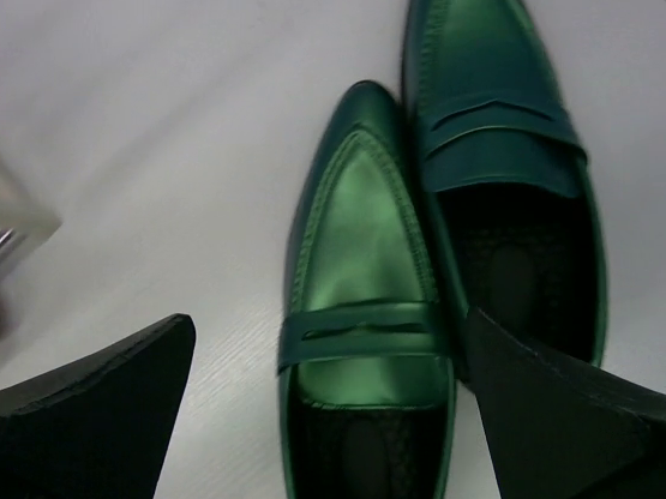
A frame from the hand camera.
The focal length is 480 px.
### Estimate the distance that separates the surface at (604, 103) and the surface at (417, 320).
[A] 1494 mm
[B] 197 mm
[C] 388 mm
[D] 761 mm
B

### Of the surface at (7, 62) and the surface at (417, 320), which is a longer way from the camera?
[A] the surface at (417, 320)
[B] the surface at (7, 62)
B

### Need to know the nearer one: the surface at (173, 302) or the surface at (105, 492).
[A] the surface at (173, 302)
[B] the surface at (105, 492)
B

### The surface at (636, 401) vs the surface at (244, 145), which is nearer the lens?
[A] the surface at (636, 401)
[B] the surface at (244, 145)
A

